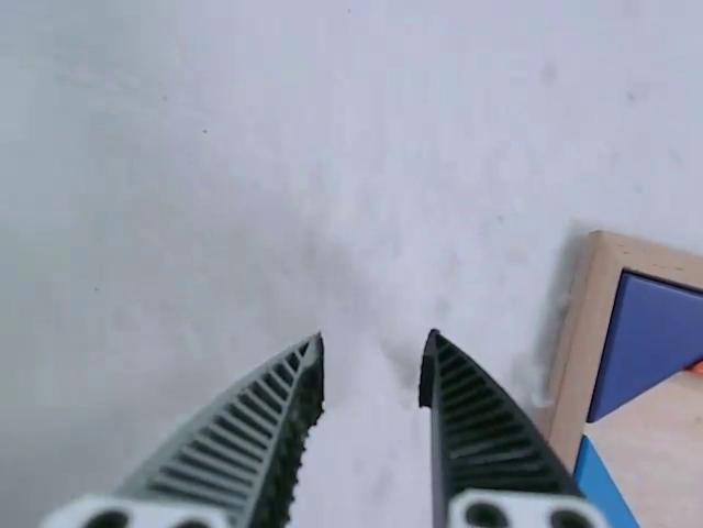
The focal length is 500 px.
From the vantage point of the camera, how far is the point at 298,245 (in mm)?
152

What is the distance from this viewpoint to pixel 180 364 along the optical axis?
151mm

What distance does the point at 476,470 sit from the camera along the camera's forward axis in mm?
87

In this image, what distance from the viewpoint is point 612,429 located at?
15.1 centimetres

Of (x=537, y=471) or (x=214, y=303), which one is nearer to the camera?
(x=537, y=471)

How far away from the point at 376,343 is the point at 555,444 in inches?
2.39

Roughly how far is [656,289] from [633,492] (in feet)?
0.203

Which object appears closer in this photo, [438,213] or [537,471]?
[537,471]

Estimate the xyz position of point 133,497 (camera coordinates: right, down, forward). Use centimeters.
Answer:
(-3.3, 3.8, 7.9)

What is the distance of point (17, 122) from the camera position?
5.98 inches

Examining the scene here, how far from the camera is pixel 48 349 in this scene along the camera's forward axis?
0.495 feet

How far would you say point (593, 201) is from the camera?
153 mm

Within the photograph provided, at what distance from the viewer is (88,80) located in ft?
0.499

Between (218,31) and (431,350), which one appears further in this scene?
(218,31)

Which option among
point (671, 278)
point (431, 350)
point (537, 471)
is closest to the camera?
point (537, 471)

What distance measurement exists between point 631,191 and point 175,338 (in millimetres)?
146

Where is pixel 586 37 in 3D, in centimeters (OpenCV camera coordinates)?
(7.6, -6.8, 15.4)

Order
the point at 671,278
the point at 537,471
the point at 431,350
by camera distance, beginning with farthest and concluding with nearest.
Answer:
the point at 671,278
the point at 431,350
the point at 537,471

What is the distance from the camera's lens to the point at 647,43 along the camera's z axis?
154 millimetres

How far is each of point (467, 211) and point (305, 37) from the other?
0.072 metres

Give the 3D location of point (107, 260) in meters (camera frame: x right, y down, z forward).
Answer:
(-0.070, 0.001, 0.151)

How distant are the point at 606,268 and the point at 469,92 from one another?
0.067 m

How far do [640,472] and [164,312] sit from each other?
152mm
